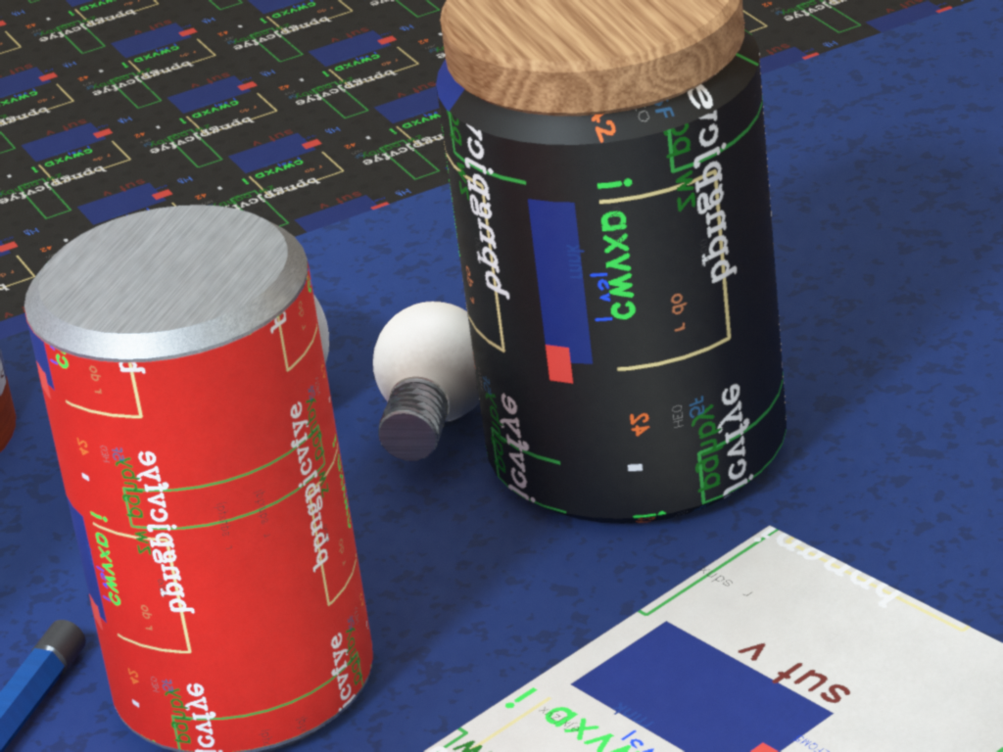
Out of the can at (x=204, y=476) and the bulb at (x=423, y=377), the one further from the camera is the bulb.
The camera is separated from the jar at (x=615, y=249) by 76.6 cm.
In this image, the depth of the spot at pixel (x=994, y=700) is roughly 73.9 cm.
